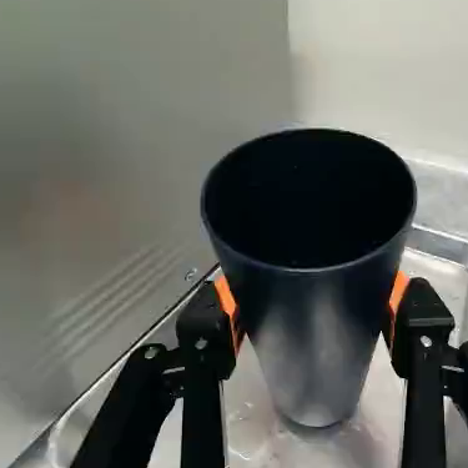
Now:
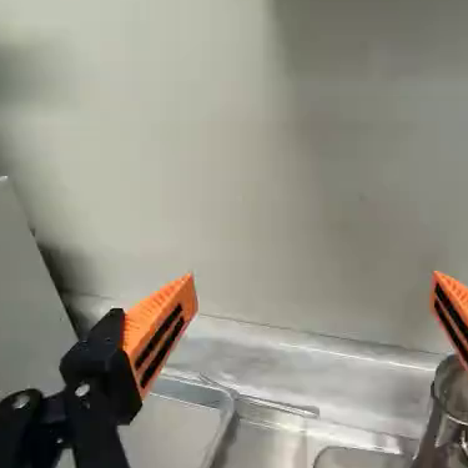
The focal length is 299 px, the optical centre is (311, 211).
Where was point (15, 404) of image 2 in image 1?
on the gripper
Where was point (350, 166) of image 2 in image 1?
out of view
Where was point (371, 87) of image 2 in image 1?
out of view
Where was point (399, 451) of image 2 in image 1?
out of view
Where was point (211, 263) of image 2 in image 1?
out of view
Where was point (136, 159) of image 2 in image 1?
out of view
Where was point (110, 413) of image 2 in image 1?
on the gripper
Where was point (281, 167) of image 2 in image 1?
out of view
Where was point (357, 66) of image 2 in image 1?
out of view
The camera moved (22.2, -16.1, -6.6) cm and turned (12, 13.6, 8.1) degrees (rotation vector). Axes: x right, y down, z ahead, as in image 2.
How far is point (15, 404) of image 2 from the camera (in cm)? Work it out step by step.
Match in image 1: it moves with the camera, so can't triangulate
Depth ≈ 9.7 cm
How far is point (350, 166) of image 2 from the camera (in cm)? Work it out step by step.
Match in image 1: out of view, so can't triangulate
Depth ≈ 30.9 cm
